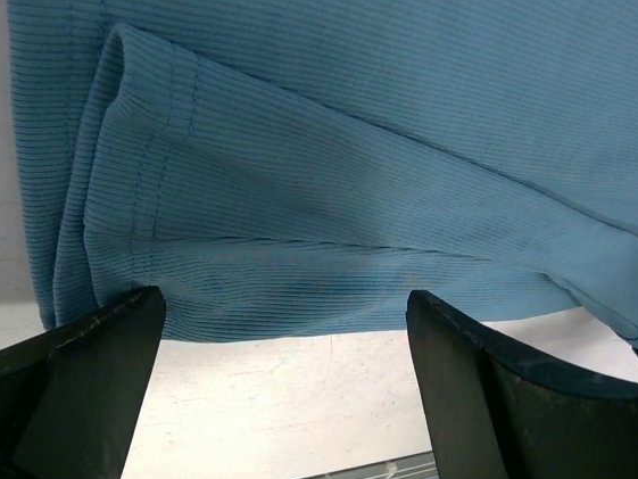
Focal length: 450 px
**Question:** whether the surface at [496, 341] is farther from the viewer than the ribbed teal cloth seen at [375, 142]
Options: No | Yes
**Answer:** No

**Question:** Range to the surface at [322, 110]?
Options: 7.4 cm | 20.2 cm | 33.4 cm | 12.3 cm
**Answer:** 12.3 cm

**Question:** Tell which is farther away: the surface at [458, 464] or the surface at [619, 226].
Options: the surface at [619, 226] | the surface at [458, 464]
**Answer:** the surface at [619, 226]

